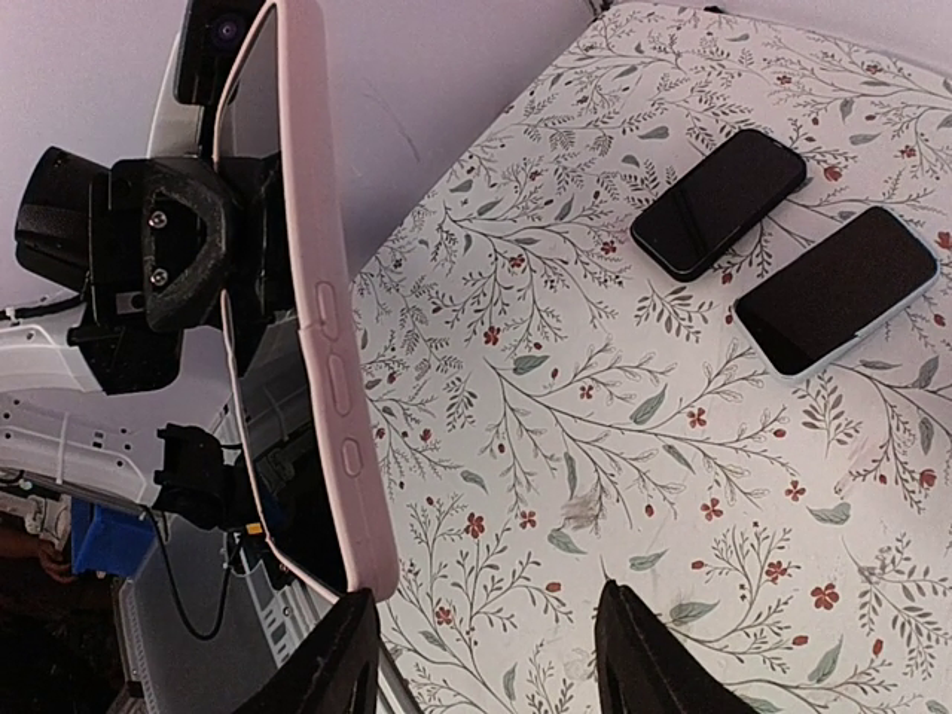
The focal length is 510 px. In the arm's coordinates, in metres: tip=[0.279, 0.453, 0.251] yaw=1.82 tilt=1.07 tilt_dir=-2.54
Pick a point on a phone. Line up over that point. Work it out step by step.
Phone: at (751, 171)
Going straight down, the gripper lands at: (696, 600)
Gap right in the picture ≈ 0.119 m
Gap up in the picture ≈ 0.292 m
Picture right, in the arm's axes = (cos(yaw), sin(yaw)) = (cos(1.82), sin(1.82)) = (-0.247, 0.969)
Picture up, in the arm's axes = (-sin(yaw), cos(yaw)) = (-0.969, -0.247)
Move = gap right · picture right + gap up · picture up = 0.119 · (-0.247, 0.969) + 0.292 · (-0.969, -0.247) = (-0.312, 0.043) m
New position = tip + move = (0.279, 0.453) + (-0.312, 0.043) = (-0.033, 0.496) m
Length of the move = √((-0.312)² + 0.043²) = 0.315 m
Lined up to begin with (within 0.02 m)? 0.315 ≥ 0.02, so no
